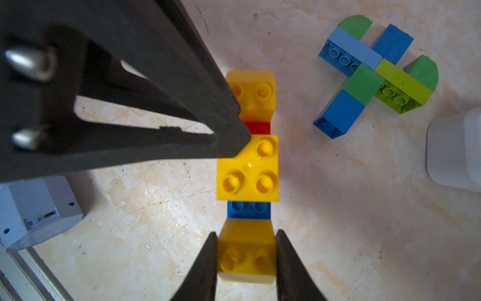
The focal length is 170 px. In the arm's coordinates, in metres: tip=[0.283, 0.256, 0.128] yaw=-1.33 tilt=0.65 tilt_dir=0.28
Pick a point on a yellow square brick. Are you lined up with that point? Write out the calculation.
Yellow square brick: at (246, 241)
Going straight down, the gripper lands at: (243, 244)
Offset right in the image ≈ 0.002 m
Offset up in the image ≈ 0.004 m
Image right, in the arm's axes = (cos(yaw), sin(yaw)) = (cos(-1.33), sin(-1.33)) = (0.238, -0.971)
Image up, in the arm's axes = (-sin(yaw), cos(yaw)) = (0.971, 0.238)
Move = offset right × image right + offset up × image up = 0.002 × (0.238, -0.971) + 0.004 × (0.971, 0.238) = (0.004, -0.001) m
Goal = tip + move = (0.283, 0.256) + (0.004, -0.001) = (0.287, 0.255) m
Length of the move = √(0.004² + (-0.001)²) = 0.004 m
Lined up (within 0.02 m)? 0.004 < 0.02, so yes
